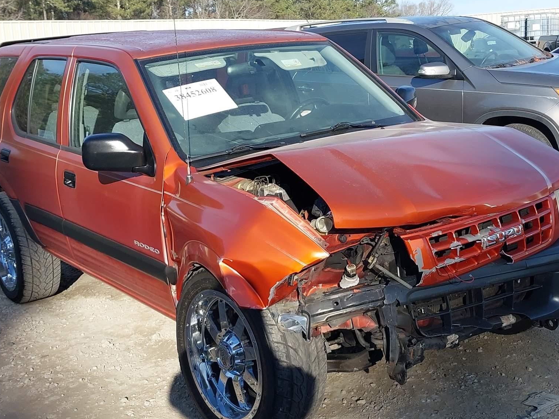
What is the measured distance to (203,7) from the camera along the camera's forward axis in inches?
1037

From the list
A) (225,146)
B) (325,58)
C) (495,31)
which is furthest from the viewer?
(495,31)

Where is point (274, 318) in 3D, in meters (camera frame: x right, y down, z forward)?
(-0.02, 0.46, 3.11)

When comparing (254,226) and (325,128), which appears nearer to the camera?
(254,226)

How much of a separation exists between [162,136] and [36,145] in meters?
1.49

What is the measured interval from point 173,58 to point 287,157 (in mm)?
1157

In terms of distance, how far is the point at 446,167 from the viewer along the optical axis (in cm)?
334

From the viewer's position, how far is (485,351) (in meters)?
4.09

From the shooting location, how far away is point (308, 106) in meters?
4.28

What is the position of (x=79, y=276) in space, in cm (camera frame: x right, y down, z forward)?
(-162, 55, 619)

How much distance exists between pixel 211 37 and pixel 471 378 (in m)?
2.47

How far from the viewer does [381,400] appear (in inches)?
147

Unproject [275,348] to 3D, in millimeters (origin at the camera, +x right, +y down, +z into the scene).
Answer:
(-16, 578, 3093)

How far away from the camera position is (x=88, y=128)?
4.45m

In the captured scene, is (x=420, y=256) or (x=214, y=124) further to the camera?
(x=214, y=124)

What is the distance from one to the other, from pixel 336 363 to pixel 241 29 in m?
2.36

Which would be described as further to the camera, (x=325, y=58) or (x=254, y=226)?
(x=325, y=58)

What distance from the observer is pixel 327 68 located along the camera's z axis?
4.65m

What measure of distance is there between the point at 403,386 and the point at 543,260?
102 centimetres

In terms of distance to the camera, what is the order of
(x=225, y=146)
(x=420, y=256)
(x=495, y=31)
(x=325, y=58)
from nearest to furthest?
(x=420, y=256), (x=225, y=146), (x=325, y=58), (x=495, y=31)

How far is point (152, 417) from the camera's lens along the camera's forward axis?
3.85 meters

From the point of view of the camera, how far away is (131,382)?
426cm

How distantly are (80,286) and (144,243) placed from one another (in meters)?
2.24
